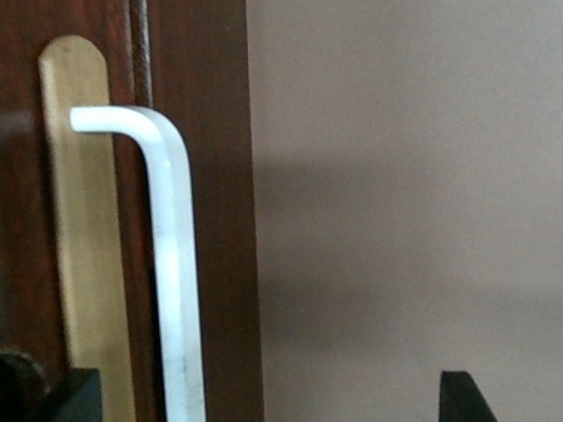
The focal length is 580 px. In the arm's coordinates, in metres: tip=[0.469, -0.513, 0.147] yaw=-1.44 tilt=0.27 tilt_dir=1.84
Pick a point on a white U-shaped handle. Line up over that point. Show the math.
White U-shaped handle: pixel (161, 143)
Spot straight below the gripper: (364, 262)
Gap right in the image ≈ -0.028 m
Gap up in the image ≈ 0.074 m
Image right, in the arm's axes = (cos(yaw), sin(yaw)) = (cos(-1.44), sin(-1.44)) = (0.130, -0.991)
Image up, in the arm's axes = (-sin(yaw), cos(yaw)) = (0.991, 0.130)
Move = gap right × image right + gap up × image up = -0.028 × (0.130, -0.991) + 0.074 × (0.991, 0.130) = (0.070, 0.037) m
Target = tip + move = (0.469, -0.513) + (0.070, 0.037) = (0.539, -0.476) m
Distance to move = √(0.070² + 0.037²) = 0.079 m
Lined up before the move (within 0.02 m)? 0.079 ≥ 0.02, so no
